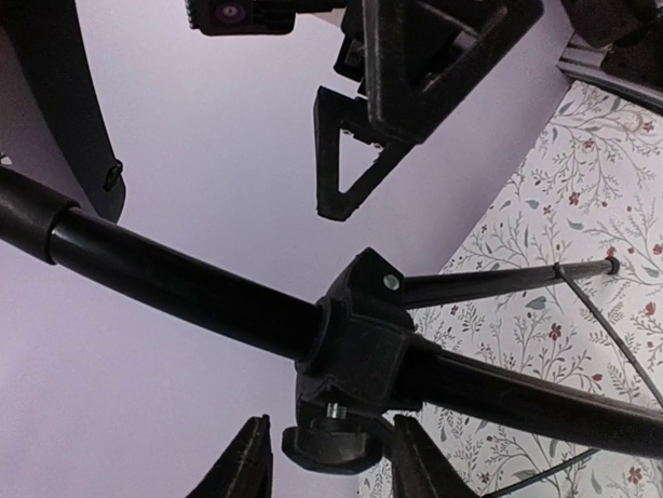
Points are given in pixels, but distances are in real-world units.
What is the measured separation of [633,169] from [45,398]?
87.4 cm

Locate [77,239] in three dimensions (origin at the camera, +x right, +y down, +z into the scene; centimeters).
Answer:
(-7.4, -0.3, 8.9)

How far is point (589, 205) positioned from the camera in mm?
350

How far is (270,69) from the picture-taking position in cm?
49.8

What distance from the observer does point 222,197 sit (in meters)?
0.62

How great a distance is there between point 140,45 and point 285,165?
0.32m

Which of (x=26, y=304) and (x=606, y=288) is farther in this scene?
(x=26, y=304)

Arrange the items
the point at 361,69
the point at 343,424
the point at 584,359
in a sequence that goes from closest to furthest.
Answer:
the point at 343,424, the point at 361,69, the point at 584,359

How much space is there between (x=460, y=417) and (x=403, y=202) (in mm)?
354

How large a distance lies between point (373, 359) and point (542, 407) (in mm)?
52

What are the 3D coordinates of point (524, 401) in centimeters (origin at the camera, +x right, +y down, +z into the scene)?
(5.4, 4.2, 8.7)

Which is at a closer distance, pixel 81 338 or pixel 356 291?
pixel 356 291

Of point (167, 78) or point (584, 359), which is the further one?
point (167, 78)

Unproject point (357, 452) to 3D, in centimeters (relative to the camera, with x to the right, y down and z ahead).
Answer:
(0.7, 5.3, 8.6)

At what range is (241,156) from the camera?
1.892 ft

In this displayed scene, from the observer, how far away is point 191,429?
1.799 feet

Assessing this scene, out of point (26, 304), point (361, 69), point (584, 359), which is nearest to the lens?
point (361, 69)

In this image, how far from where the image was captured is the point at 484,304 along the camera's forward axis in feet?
1.57

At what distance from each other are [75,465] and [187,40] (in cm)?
67.1

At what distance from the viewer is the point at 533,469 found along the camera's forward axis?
0.935ft

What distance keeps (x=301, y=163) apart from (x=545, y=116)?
41.9cm

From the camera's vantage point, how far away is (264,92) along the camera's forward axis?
51.8 cm

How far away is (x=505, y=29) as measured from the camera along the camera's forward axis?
0.09 m
